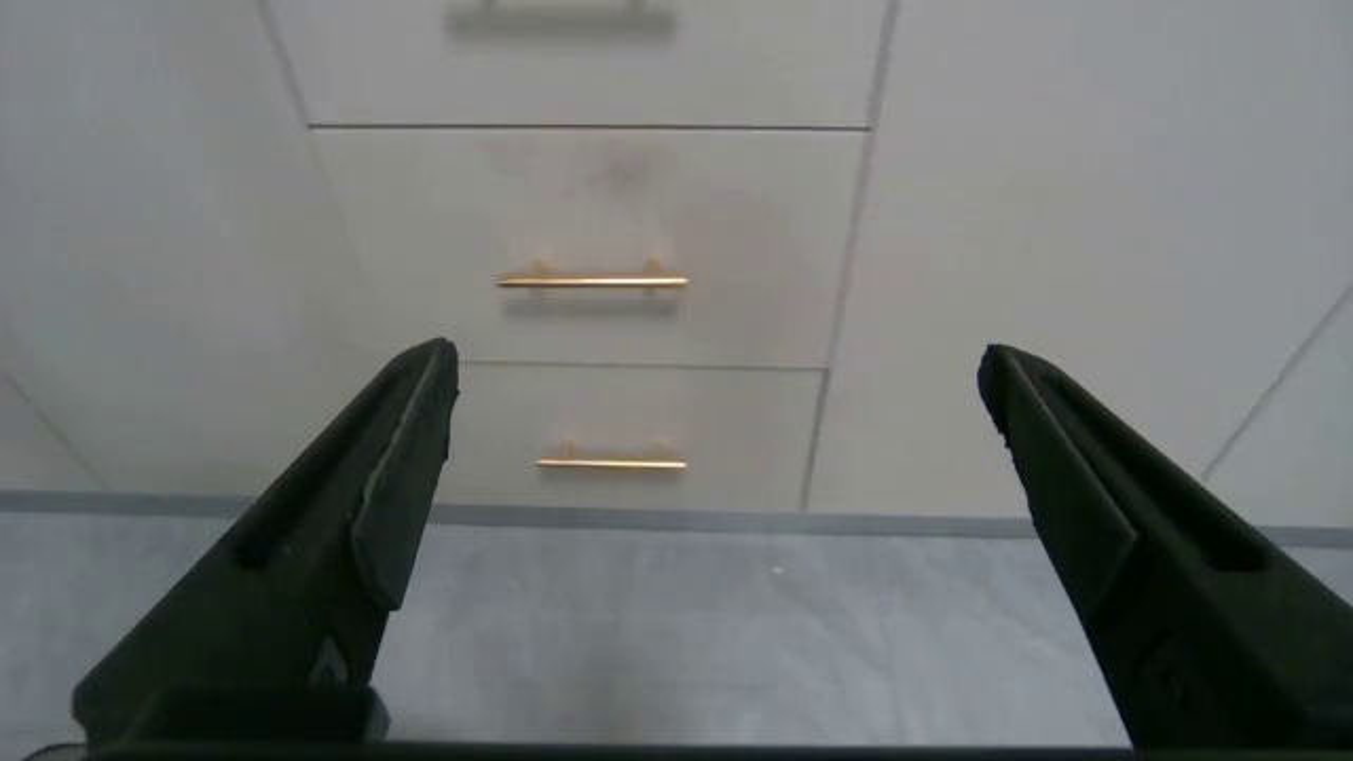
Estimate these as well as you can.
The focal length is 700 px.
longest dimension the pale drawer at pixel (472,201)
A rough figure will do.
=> 397 mm
